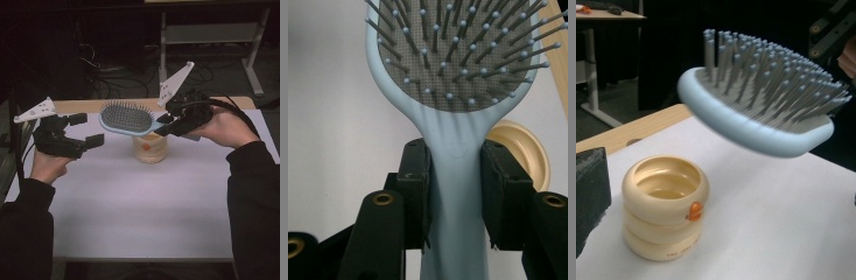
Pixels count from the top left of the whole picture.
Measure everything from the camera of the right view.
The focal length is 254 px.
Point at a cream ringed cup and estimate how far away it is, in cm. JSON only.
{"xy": [664, 212], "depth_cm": 26.1}
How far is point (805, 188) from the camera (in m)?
0.48
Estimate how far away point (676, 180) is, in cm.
32.8
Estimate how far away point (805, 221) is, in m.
0.41
